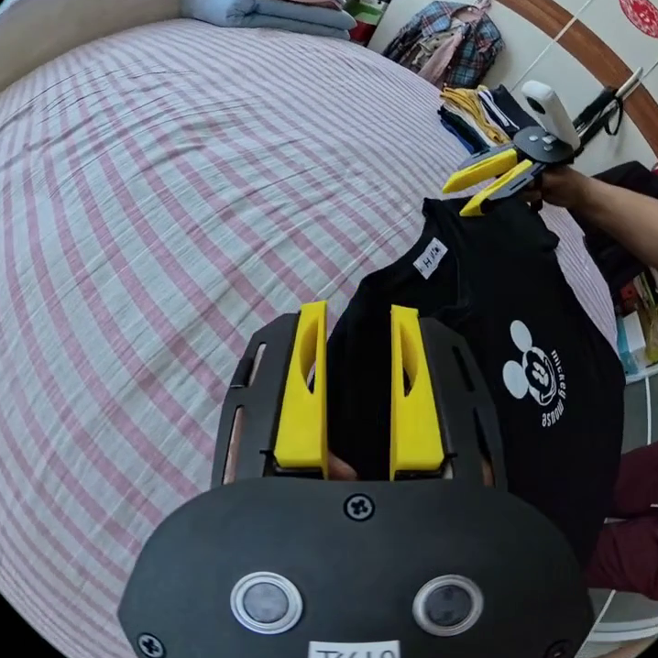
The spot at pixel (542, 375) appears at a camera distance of 0.26 m.
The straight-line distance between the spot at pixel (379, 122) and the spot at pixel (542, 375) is 0.47 m.
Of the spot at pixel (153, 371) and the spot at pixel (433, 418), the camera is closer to the spot at pixel (433, 418).
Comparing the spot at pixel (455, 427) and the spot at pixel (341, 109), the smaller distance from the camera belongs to the spot at pixel (455, 427).
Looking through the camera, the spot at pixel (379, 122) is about 0.35 m away.
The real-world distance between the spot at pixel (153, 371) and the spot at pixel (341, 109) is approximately 0.44 m.
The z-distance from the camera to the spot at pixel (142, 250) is 0.17 m.
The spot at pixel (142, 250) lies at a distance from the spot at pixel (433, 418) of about 0.22 m.
